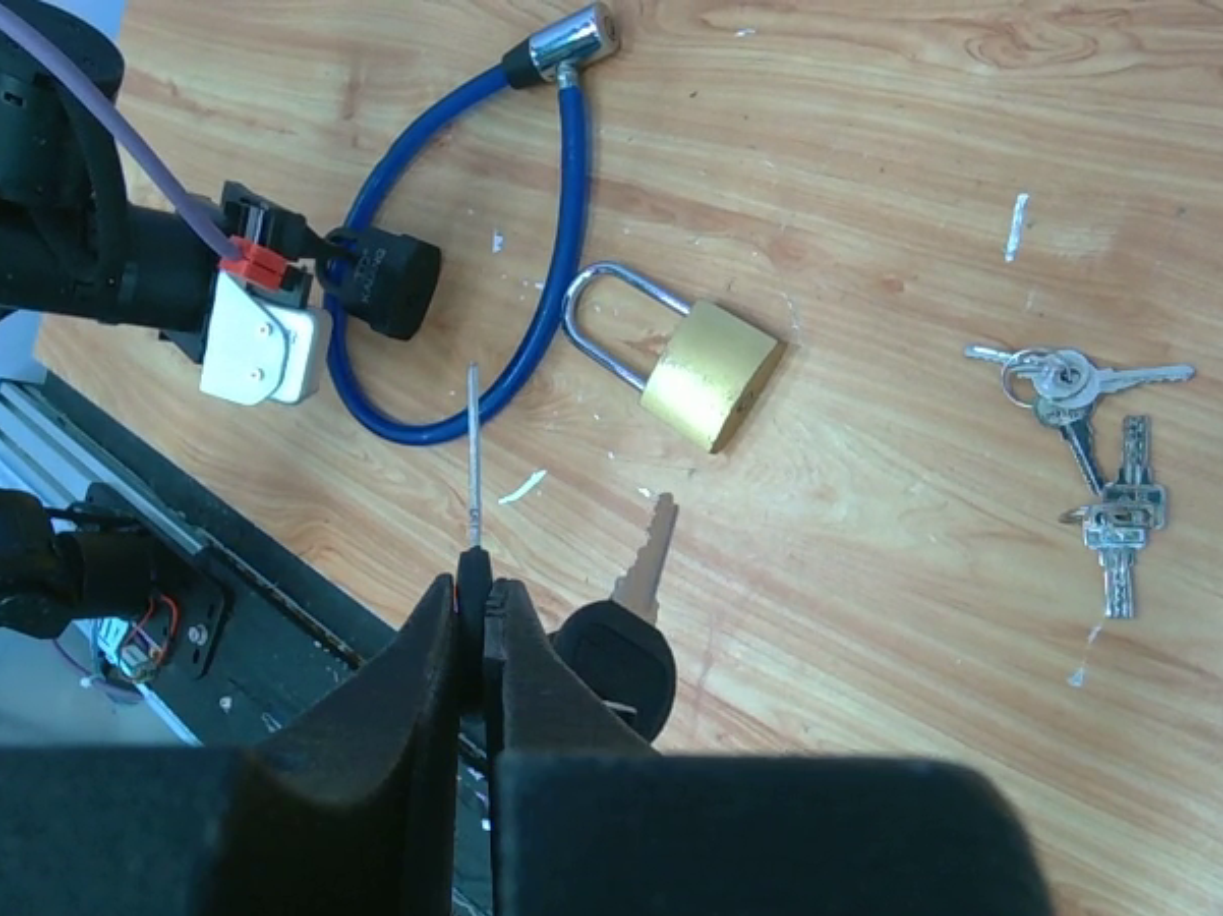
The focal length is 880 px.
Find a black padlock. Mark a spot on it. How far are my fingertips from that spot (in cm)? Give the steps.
Where the fingertips would meet: at (483, 598), depth: about 14.9 cm
Black padlock: at (379, 279), depth: about 48.9 cm
Ahead = object depth - fingertip depth = 48.9 - 14.9 = 34.0 cm
Right of the fingertips: about -7.2 cm
Down from the fingertips: about -13.3 cm
Straight-line distance = sqrt(ahead^2 + right^2 + down^2) = sqrt(34.0^2 + (-7.2)^2 + (-13.3)^2) = 37.2 cm
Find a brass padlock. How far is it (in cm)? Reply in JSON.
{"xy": [703, 385], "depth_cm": 38.8}
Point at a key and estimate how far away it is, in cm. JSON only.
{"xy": [1069, 418], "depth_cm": 31.8}
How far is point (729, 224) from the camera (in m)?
0.403
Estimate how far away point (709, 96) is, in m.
0.414
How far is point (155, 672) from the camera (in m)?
0.639
